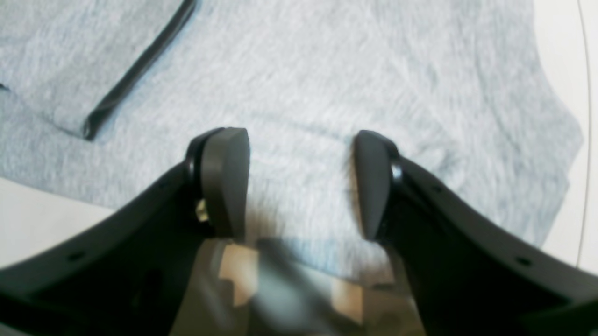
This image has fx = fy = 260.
please estimate depth for the T-shirt at (327, 84)
Its depth is about 0.123 m.

Give me the range from the camera to the spot at (84, 36).
Estimated at 0.132 m.

If you stretched a string from the spot at (131, 56) straight to the T-shirt at (327, 84), how long would it be?
Straight line: 0.100 m.

Let me know the depth of the spot at (57, 224).
The depth is 0.129 m.

Depth to the spot at (544, 17), please.
That's 0.114 m.

What's the 3D distance the spot at (57, 224) to the spot at (234, 18)?
I'd say 0.138 m.

